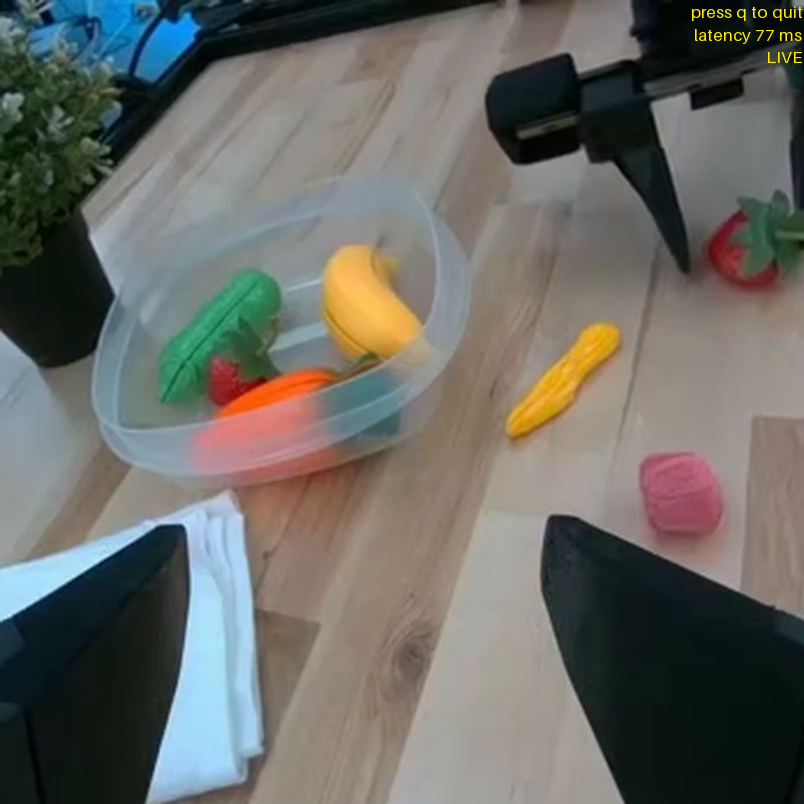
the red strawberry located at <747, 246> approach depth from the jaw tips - 22 centimetres.
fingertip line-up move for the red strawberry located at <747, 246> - 18 centimetres to the right, 2 centimetres up.
